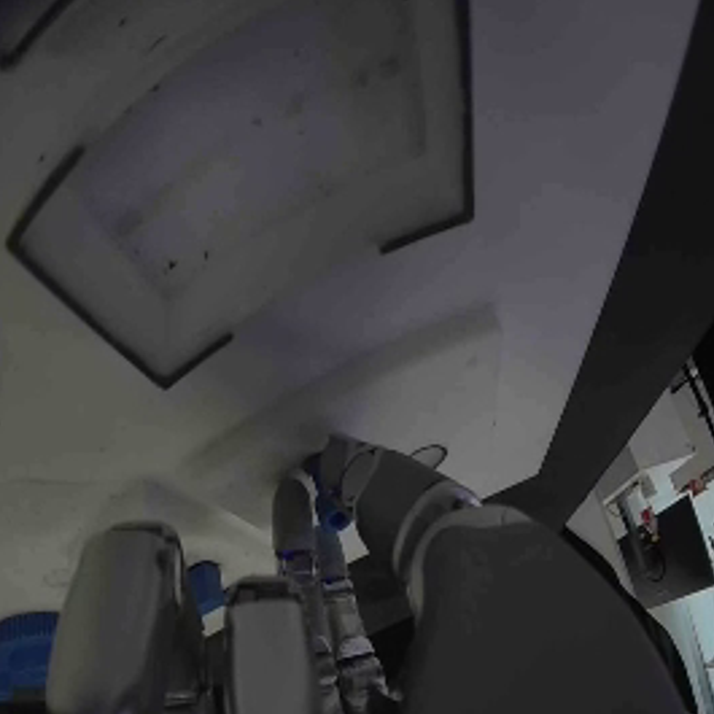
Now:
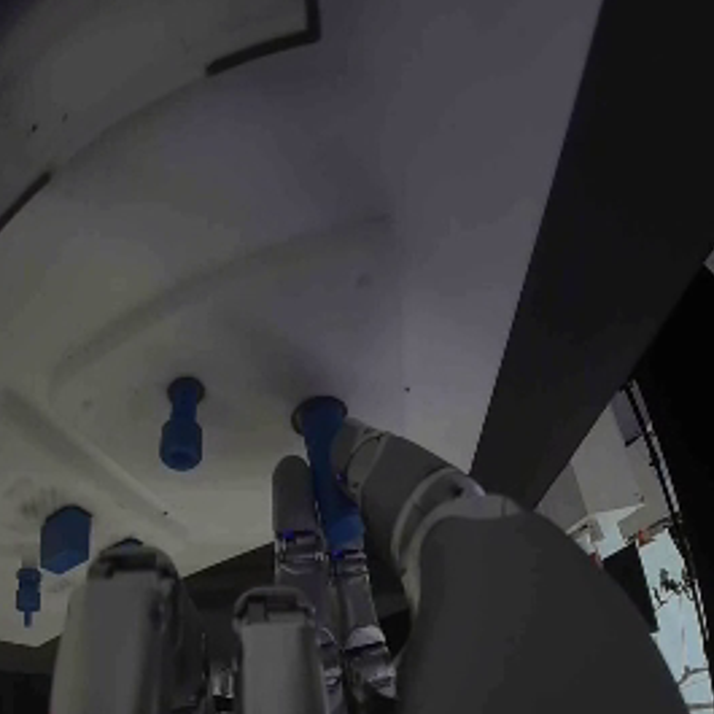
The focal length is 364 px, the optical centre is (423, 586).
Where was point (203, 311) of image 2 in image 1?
[336, 399]
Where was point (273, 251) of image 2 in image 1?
[398, 347]
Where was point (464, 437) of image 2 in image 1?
[538, 446]
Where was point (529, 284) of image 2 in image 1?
[599, 325]
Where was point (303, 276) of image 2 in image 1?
[422, 362]
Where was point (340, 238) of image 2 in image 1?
[453, 328]
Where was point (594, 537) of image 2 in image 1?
[646, 493]
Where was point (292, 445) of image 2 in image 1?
hidden
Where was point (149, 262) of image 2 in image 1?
[286, 365]
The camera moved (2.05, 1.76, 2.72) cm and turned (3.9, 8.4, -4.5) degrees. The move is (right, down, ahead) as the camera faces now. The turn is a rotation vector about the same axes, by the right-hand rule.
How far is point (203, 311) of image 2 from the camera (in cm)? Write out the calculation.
In image 1: (336, 399)
Lens distortion: too large to triangulate
Depth by eye ~ 7.7 cm
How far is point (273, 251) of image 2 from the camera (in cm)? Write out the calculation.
In image 1: (398, 347)
Lens distortion: too large to triangulate
Depth by eye ~ 7.3 cm
